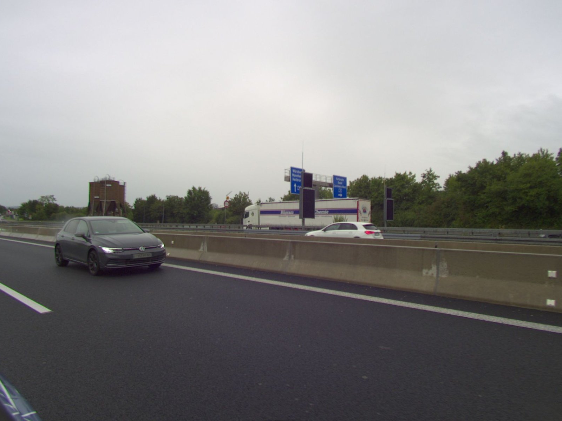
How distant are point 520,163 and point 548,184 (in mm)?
7949

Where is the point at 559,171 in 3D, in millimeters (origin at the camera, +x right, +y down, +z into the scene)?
(34354, -4662, 43466)

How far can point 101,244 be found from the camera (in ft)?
30.9

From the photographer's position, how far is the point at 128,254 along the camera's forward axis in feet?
32.0

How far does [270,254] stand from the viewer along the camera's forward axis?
355 inches

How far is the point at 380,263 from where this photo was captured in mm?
7068

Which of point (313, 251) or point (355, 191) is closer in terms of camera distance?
point (313, 251)

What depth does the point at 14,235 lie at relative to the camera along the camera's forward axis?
1028 inches

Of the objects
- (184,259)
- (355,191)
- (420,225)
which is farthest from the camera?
(355,191)

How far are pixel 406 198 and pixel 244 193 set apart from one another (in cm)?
3425

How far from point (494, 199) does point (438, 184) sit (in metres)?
13.4

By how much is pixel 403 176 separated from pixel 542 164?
2249 cm

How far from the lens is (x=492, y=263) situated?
5.83m

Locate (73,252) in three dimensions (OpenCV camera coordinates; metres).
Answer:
(-5.62, 1.12, 9.47)

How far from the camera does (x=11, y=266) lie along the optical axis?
10.5 meters

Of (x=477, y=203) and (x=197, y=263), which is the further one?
(x=477, y=203)

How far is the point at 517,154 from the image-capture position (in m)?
51.4

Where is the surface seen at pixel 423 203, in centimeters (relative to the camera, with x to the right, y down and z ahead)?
(2461, -123, 6073)

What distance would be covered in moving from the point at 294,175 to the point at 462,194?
31234 mm

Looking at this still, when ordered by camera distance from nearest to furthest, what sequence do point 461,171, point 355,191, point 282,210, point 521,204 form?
point 282,210 → point 521,204 → point 461,171 → point 355,191

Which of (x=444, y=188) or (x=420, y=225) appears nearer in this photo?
(x=420, y=225)

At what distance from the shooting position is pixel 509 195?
4626 cm

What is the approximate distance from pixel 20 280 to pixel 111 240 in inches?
87.2
